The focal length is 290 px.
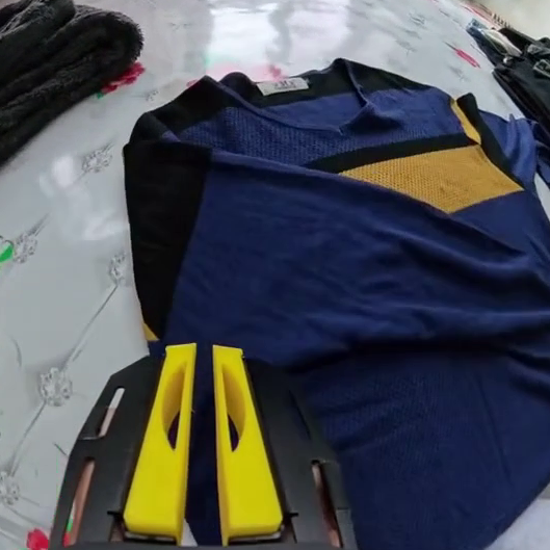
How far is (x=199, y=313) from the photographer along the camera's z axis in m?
0.221

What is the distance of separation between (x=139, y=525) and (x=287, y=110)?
38.4 cm

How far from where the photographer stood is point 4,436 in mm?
156

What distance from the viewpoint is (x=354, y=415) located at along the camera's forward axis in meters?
0.215

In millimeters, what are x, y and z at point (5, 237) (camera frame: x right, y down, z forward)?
(-278, -60, 227)

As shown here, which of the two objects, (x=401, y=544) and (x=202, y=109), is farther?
(x=202, y=109)

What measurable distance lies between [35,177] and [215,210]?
225 mm

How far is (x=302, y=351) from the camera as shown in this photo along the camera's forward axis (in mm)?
217

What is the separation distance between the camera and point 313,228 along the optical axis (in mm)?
264

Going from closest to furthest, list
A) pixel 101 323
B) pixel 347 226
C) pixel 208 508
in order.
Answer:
pixel 208 508 < pixel 101 323 < pixel 347 226

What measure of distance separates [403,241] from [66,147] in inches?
14.92

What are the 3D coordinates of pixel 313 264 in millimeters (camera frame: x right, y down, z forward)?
(32, -9, 251)

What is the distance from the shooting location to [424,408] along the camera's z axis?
225 millimetres

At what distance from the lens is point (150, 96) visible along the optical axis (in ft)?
1.060

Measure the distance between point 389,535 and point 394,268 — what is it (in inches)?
9.22

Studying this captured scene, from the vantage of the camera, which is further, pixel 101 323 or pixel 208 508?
pixel 101 323

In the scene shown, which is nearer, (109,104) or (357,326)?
(357,326)

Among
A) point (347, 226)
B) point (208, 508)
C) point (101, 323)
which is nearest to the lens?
point (208, 508)

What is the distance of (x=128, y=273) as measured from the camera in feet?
0.762

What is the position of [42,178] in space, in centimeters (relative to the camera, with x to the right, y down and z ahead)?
(-25.1, -12.8, 26.0)

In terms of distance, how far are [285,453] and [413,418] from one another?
0.670ft

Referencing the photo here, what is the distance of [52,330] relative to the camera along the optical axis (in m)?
0.202

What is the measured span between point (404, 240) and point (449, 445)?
19.2 centimetres
